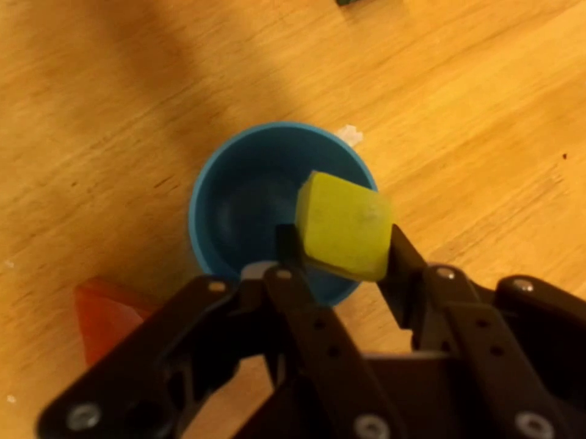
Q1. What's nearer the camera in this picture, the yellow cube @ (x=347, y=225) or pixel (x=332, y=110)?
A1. It looks like the yellow cube @ (x=347, y=225) is nearer.

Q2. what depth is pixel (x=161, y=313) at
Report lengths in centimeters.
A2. 10.5 cm or so.

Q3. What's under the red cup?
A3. The cup is blue, on a wooden surface.

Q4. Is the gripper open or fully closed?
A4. Partly open, gripping a block.

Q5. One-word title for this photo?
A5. Robotics

